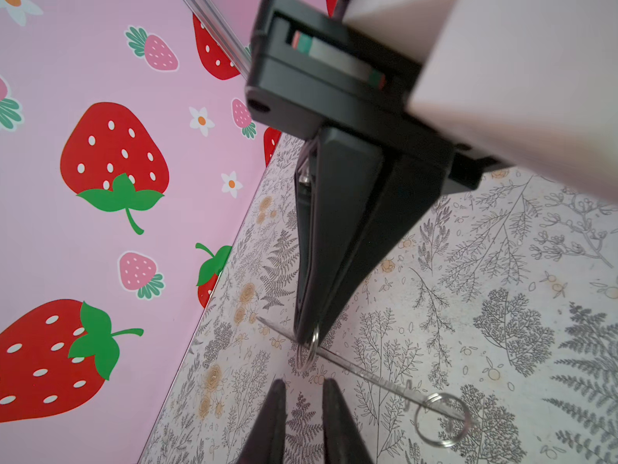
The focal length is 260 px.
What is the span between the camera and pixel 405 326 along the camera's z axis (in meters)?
0.302

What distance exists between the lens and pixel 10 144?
385 millimetres

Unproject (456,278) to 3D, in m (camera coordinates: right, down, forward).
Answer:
(0.168, 0.050, 0.297)

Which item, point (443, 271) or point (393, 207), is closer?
point (393, 207)

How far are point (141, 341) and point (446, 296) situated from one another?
1.764 ft

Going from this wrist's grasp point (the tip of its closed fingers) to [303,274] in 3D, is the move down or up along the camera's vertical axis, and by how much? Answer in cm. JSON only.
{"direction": "up", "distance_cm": 3.6}

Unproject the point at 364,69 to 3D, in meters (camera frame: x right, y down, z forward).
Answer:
(0.017, -0.047, 0.083)

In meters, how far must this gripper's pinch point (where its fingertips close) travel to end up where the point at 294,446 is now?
0.285

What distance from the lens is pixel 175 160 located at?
56.4cm

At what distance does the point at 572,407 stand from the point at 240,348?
0.408 meters

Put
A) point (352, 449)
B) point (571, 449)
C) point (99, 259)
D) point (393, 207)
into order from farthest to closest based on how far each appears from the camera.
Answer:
point (99, 259), point (571, 449), point (393, 207), point (352, 449)

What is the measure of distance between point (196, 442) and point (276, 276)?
0.273 meters

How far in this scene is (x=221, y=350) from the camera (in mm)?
465

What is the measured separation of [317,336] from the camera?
0.106 m

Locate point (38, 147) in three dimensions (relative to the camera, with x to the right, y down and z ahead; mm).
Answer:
(-426, -124, 408)

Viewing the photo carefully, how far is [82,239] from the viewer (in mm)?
439

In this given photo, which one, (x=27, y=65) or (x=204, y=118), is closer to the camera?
(x=27, y=65)

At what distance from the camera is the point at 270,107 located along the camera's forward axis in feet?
0.279

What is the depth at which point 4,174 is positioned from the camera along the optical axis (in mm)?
378

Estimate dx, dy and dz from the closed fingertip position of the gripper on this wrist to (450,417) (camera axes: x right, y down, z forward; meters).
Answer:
(0.135, 0.107, 0.145)

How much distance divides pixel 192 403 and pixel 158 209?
354 millimetres

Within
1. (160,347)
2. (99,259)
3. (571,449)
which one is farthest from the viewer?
(160,347)

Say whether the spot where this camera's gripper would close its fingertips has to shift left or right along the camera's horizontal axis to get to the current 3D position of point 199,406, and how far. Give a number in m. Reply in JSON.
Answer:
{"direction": "left", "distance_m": 0.184}

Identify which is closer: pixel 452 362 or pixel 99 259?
pixel 452 362

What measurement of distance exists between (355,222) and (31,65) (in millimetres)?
599

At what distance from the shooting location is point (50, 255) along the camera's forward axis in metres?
0.407

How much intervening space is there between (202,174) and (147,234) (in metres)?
0.176
